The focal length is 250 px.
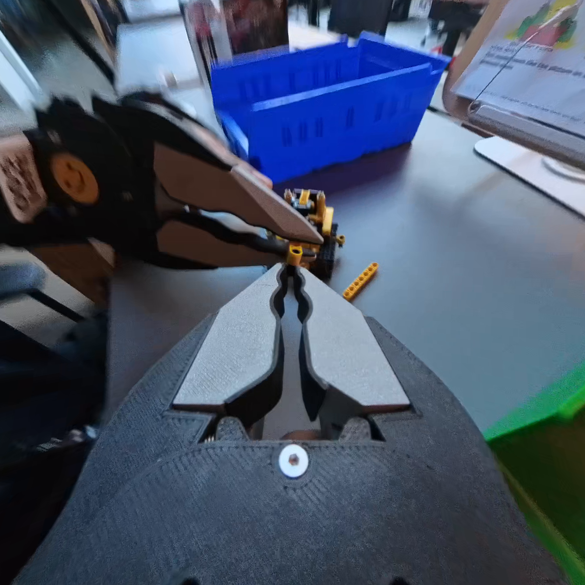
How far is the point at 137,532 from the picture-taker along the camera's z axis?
0.134ft

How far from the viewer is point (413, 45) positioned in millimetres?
3404

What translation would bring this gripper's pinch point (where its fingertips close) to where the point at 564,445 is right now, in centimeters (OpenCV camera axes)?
(18.3, 11.7, 1.2)

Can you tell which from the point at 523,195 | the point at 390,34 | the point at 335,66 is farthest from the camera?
the point at 390,34

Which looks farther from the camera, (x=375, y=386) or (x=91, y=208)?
(x=91, y=208)

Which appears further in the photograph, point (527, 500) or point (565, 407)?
point (527, 500)

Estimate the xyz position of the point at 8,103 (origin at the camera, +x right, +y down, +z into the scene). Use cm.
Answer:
(-339.3, -226.0, 293.4)

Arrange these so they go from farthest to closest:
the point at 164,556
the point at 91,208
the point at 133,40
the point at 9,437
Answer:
the point at 133,40 → the point at 9,437 → the point at 91,208 → the point at 164,556

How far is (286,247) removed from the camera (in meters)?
0.151

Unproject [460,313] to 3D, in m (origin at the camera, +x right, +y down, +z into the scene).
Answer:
(0.154, 0.020, 0.225)

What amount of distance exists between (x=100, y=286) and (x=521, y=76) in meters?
1.384

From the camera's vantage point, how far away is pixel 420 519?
43 millimetres

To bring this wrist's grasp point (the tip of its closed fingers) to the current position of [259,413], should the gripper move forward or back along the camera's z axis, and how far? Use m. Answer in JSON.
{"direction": "back", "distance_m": 0.081}

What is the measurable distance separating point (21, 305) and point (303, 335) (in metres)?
1.805

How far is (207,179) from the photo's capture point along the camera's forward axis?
0.131 m

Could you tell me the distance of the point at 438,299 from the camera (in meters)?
0.235

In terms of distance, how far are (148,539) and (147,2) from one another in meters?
3.757

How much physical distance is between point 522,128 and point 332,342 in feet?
1.159

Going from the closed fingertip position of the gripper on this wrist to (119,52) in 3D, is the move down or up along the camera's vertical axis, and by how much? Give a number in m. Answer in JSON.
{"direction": "up", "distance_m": 0.900}

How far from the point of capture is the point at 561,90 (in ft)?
0.814

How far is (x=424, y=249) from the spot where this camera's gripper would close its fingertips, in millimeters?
193

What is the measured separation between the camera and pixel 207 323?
3.61 inches

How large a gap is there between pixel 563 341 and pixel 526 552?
9.79 inches

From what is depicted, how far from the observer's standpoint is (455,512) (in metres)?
0.043

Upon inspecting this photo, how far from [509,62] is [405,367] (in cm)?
40.7

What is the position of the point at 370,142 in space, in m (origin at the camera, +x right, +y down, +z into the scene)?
(0.119, -0.229, 0.376)

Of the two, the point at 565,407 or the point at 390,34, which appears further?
the point at 390,34
